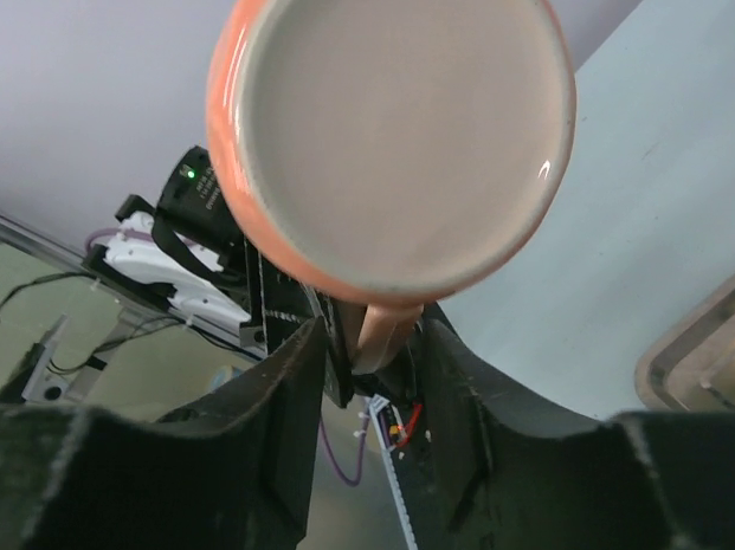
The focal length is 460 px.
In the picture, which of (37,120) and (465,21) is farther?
(37,120)

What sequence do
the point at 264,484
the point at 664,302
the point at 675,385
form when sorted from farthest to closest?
the point at 664,302 > the point at 675,385 > the point at 264,484

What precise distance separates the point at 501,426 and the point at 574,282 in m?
0.49

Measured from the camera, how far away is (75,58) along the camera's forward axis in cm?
59.2

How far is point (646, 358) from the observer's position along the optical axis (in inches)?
15.31

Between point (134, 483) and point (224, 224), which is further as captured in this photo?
point (224, 224)

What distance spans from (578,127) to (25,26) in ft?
2.36

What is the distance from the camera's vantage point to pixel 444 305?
26.21 inches

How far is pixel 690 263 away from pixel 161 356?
793 mm

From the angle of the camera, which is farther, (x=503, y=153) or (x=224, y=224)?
(x=224, y=224)

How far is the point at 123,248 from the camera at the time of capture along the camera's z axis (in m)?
0.46

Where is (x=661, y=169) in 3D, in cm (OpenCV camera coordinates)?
(32.0, -11.5, 49.4)

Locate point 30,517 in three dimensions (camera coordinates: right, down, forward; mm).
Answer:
(-22, 16, 30)

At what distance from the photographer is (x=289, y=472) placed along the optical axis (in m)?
0.09

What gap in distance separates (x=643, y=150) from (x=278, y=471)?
1.929 ft

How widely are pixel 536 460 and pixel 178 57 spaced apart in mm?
702

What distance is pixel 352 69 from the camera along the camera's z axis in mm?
88

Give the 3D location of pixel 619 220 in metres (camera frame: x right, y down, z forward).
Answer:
(0.278, -0.060, 0.501)

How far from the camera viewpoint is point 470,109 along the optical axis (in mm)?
94

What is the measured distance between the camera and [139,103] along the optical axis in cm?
63.4

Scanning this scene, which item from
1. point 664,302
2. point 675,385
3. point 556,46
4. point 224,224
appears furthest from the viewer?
point 664,302

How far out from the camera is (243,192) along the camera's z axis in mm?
92

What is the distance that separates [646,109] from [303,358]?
615 millimetres
